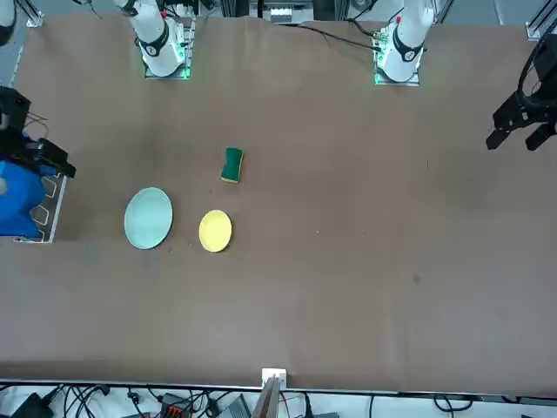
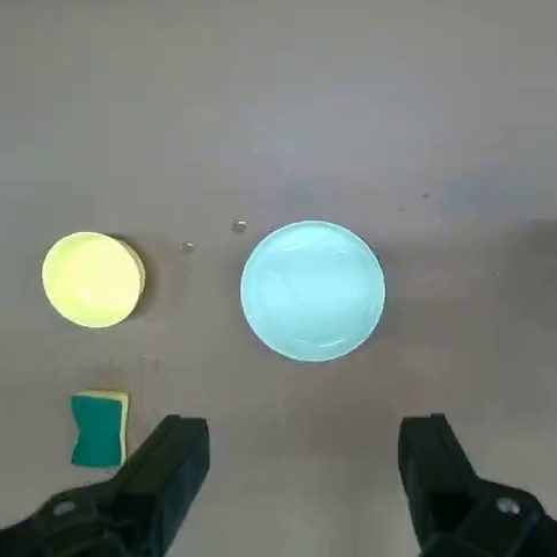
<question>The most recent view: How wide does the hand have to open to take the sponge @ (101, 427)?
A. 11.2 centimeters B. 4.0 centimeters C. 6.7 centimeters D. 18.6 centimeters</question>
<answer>C. 6.7 centimeters</answer>
